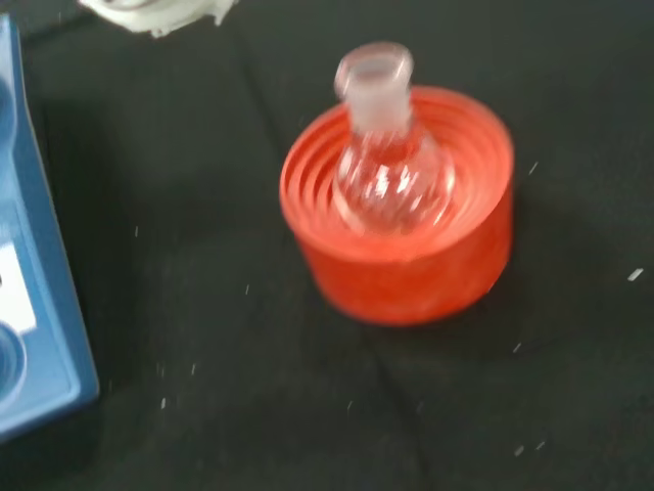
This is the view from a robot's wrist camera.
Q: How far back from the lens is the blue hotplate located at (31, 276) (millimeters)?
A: 262 millimeters
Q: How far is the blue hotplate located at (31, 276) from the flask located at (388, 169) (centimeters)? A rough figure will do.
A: 15 centimeters
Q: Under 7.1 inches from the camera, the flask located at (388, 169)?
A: Nope
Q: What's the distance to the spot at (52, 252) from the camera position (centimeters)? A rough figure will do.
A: 28 centimeters
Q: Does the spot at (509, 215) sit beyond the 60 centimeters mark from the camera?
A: Nope
